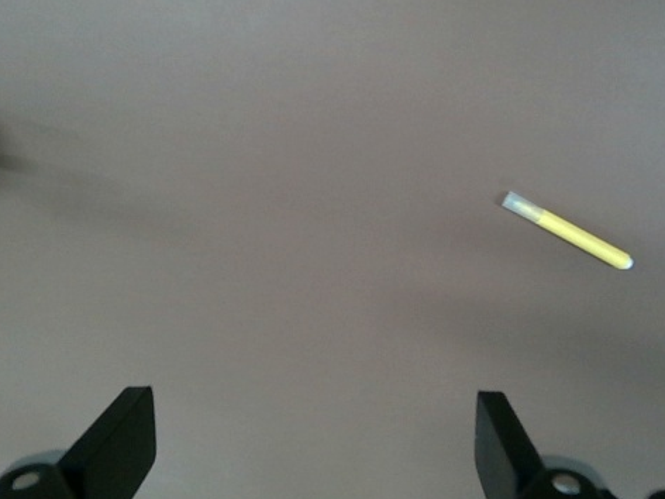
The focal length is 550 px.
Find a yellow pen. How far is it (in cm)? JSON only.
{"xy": [583, 240], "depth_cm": 50.8}
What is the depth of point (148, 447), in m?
0.146
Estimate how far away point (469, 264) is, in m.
0.530
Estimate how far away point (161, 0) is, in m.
0.501
